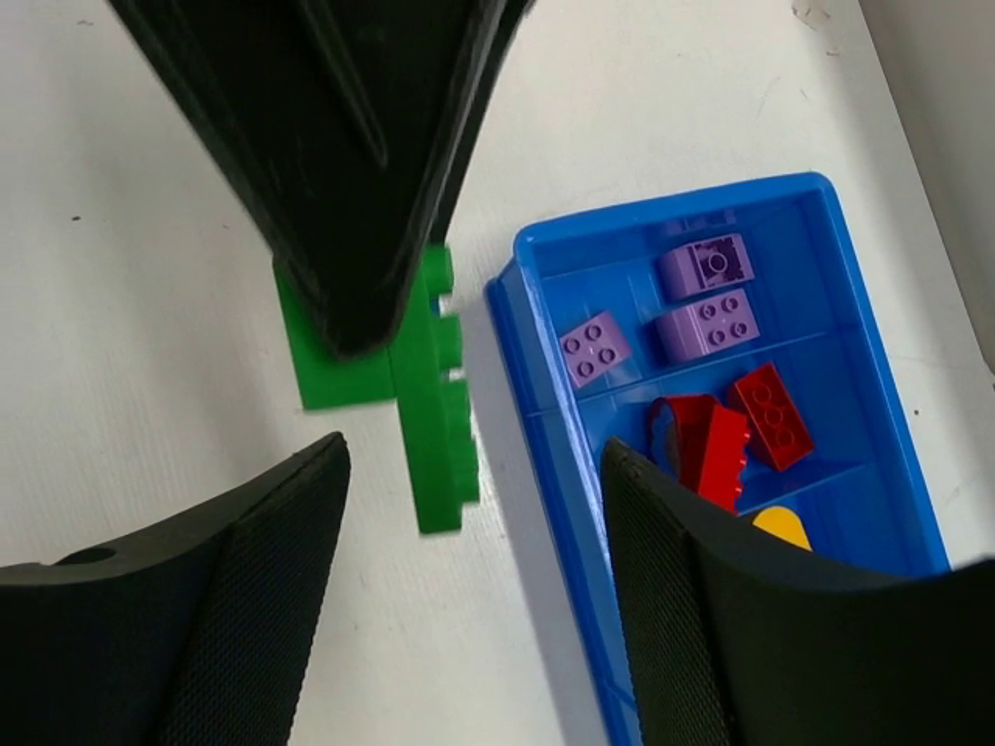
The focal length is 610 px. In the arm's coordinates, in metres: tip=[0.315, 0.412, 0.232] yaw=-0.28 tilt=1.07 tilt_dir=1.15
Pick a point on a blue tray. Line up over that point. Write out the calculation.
Blue tray: at (552, 451)
Where the gripper would land: (472, 450)
Offset right in the picture ≈ 0.080 m
Offset up in the picture ≈ 0.008 m
Picture right, in the arm's axes = (cos(yaw), sin(yaw)) = (cos(-0.28), sin(-0.28)) = (0.961, -0.276)
Picture up, in the arm's axes = (-sin(yaw), cos(yaw)) = (0.276, 0.961)
Move = offset right * picture right + offset up * picture up = 0.080 * (0.961, -0.276) + 0.008 * (0.276, 0.961) = (0.079, -0.014) m
New position = tip + move = (0.315, 0.412) + (0.079, -0.014) = (0.394, 0.398) m
Length of the move = sqrt(0.079^2 + (-0.014)^2) = 0.080 m
Lined up already (within 0.02 m)? 0.080 >= 0.02, so no
